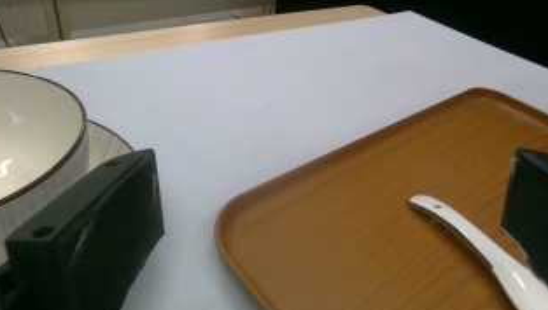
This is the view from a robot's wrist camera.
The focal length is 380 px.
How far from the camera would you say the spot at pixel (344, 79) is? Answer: Approximately 41.1 cm.
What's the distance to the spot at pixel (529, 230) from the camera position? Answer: Approximately 8.1 cm.
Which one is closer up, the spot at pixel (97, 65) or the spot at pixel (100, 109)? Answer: The spot at pixel (100, 109).
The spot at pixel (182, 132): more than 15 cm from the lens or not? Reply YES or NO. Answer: YES.
